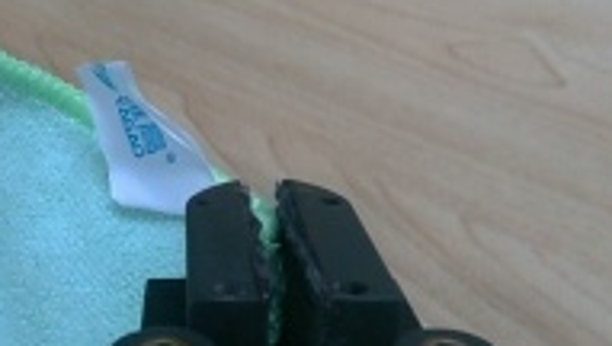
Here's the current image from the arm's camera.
How far does the point at (97, 4) lie from the point of view of this shot?
A. 0.228m
B. 0.487m
C. 0.107m
=> A
How far back from the lens is the point at (209, 293)?
A. 0.053m
B. 0.036m
C. 0.077m
=> C
Let me check the distance from the point at (97, 4) to the point at (527, 84).
A. 0.136m
B. 0.082m
=> A
From the camera, how far is the point at (213, 193)?
A. 0.050m
B. 0.100m
=> B
Looking at this photo, is the point at (527, 84) or the point at (49, 187) farther from where the picture was taken?
A. the point at (49, 187)
B. the point at (527, 84)
=> B
